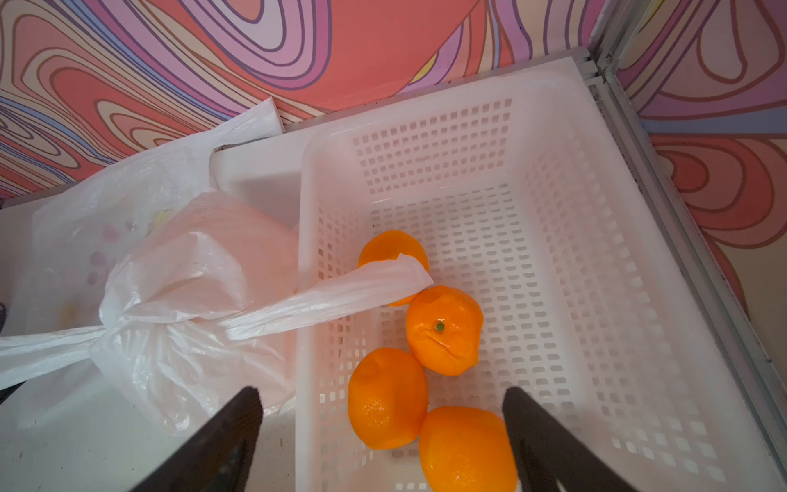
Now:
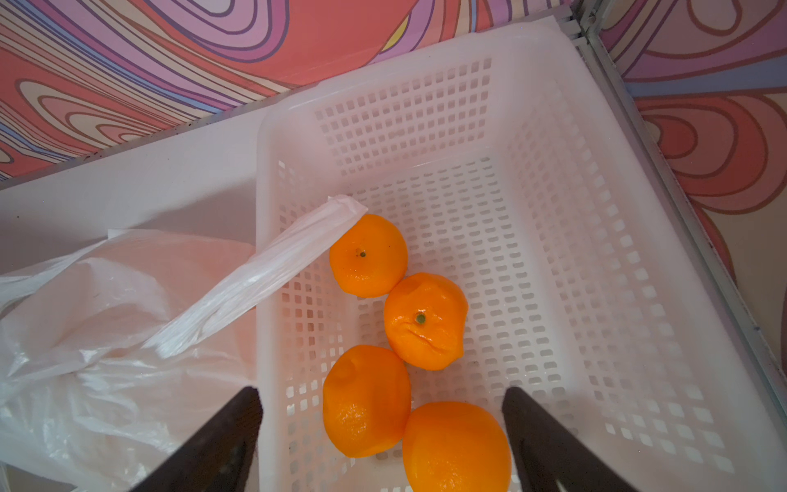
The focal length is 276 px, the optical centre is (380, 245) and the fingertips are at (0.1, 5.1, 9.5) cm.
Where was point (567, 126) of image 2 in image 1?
[579, 161]
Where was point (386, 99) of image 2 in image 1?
[415, 129]
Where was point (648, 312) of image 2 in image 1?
[650, 332]
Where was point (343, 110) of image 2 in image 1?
[377, 138]
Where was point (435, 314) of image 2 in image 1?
[454, 324]
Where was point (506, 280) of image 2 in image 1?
[520, 297]
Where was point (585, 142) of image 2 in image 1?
[595, 177]
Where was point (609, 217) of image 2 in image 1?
[616, 244]
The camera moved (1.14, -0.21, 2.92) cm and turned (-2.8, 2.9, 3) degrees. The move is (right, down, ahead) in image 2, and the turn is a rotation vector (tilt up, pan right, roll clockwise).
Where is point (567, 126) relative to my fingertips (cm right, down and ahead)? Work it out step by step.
In image 1: (579, 161)
Lens distortion: small, but non-square pixels can throw off triangulation
Depth ≈ 21.7 cm
Right of the camera ≈ 14.8 cm
Down from the camera ≈ -8.8 cm
Offset = (right, down, depth) - fingertips = (14.8, -8.8, 21.7) - (0.1, 5.1, 9.5) = (14.7, -13.9, 12.2) cm
Between the fingers? no
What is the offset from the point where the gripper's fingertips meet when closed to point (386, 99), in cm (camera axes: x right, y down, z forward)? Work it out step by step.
In image 1: (415, 129)
Lens distortion: small
Corrected for the turn = (415, 129) rotated by (2.8, -2.9, -3) degrees = (395, 112)
Disparity in y = 112 - 99 = 13 px
Pixels from centre = 112 - 245 = -133 px
Depth = (focal length * move down - pixels from centre * move ahead) / disparity = (276 * (-0.21) - (-133) * 2.92) / 13 = (-57.96 - (-388.36)) / 13 = 330.4 / 13 = 25.4 cm
Right of the camera ≈ 0.6 cm
Down from the camera ≈ -12.6 cm
Offset = (right, down, depth) - fingertips = (0.6, -12.6, 25.4) - (0.1, 5.1, 9.5) = (0.5, -17.7, 15.9) cm
Between the fingers? no
